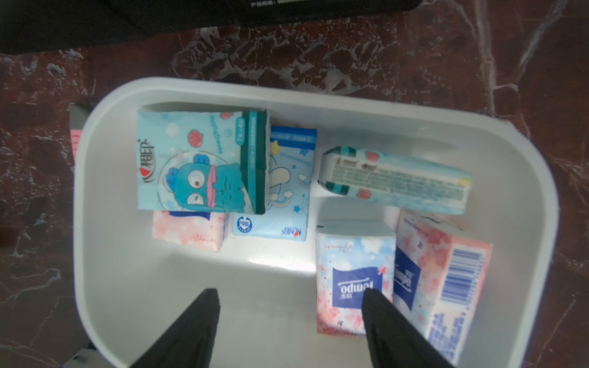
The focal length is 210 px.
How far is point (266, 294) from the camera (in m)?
0.176
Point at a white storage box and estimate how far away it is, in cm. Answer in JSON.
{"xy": [142, 277], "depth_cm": 16.0}
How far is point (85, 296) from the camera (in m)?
0.123
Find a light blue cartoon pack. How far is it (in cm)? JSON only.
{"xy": [283, 223], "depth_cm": 14.2}
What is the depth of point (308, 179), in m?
0.139
